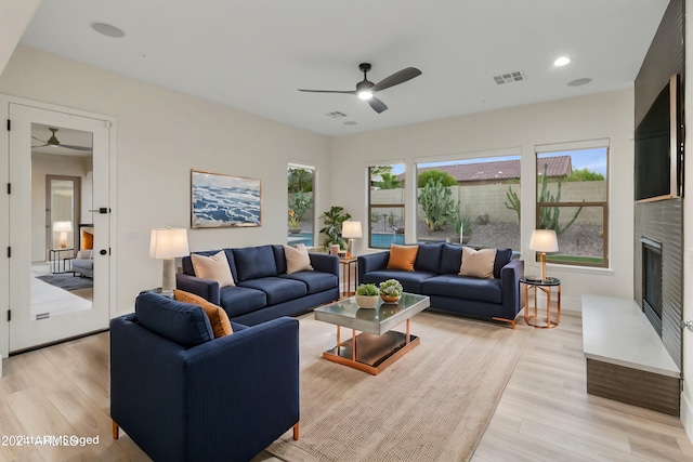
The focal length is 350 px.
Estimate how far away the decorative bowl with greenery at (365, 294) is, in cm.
336.5
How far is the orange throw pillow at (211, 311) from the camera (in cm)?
197.4
